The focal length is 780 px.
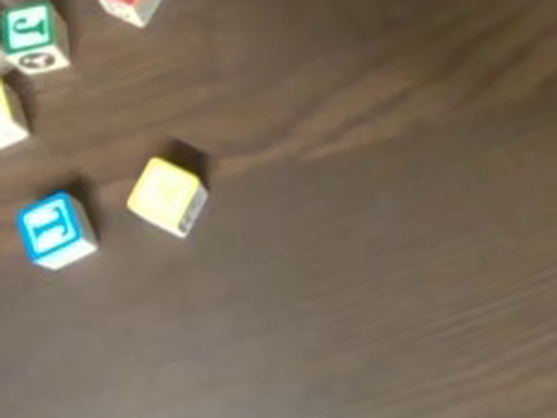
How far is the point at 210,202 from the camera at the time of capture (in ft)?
1.472

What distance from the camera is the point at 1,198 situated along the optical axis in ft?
1.511

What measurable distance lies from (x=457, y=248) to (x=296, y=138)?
4.34 inches

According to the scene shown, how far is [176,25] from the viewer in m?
0.475

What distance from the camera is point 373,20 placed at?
1.527 feet

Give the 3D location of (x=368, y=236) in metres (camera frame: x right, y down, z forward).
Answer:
(0.050, 0.015, 0.437)

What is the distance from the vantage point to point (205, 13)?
1.560ft

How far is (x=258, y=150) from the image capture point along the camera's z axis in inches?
17.85

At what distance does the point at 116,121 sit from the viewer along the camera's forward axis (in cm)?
46.5

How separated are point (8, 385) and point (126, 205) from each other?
0.392ft

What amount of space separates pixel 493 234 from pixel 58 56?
27.2cm

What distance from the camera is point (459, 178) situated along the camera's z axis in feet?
1.442

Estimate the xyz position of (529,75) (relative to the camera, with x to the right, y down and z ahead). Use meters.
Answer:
(0.145, -0.077, 0.449)

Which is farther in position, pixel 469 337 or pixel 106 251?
pixel 106 251

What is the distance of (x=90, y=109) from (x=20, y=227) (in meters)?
0.087

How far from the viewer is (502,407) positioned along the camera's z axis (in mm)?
412

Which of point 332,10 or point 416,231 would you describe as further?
point 332,10

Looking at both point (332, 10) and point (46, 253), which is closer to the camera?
point (46, 253)

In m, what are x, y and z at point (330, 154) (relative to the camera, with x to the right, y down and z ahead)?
(0.029, -0.031, 0.449)

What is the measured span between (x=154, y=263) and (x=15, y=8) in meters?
0.172

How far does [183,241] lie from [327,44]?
145 mm
